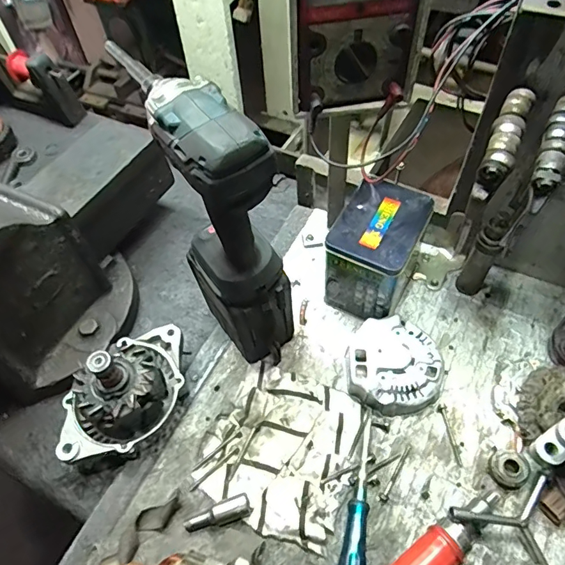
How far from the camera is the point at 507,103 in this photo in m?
0.425

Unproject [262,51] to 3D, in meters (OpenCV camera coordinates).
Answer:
(-0.052, -0.594, 1.177)

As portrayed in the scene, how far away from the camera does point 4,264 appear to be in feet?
1.530

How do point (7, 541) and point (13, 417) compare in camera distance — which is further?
point (7, 541)

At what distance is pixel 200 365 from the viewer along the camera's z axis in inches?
23.04

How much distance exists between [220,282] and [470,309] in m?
0.345

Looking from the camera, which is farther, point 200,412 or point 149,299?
point 149,299

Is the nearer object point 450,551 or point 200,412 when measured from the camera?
point 450,551

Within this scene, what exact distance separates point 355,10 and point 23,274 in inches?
16.77

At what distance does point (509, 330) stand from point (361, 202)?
0.254 metres

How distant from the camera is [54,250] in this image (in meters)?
0.530

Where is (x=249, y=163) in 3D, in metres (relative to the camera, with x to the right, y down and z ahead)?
(-0.022, -0.081, 0.310)

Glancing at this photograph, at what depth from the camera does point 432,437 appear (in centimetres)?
51.3

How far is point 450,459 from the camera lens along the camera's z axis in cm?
49.8

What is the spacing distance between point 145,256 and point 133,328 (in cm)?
13.2

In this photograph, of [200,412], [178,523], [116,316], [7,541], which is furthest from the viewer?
[7,541]

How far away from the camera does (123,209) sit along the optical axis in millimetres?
660

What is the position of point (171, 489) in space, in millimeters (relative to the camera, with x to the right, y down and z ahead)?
(-121, 225, 499)

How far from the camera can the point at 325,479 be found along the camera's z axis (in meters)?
0.488

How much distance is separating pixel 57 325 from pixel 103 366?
16.4 centimetres

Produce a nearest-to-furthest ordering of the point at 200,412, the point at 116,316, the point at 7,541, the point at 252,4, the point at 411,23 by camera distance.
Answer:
the point at 411,23, the point at 200,412, the point at 116,316, the point at 252,4, the point at 7,541

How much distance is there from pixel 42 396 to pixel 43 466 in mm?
85

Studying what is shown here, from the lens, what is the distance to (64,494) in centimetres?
52.6
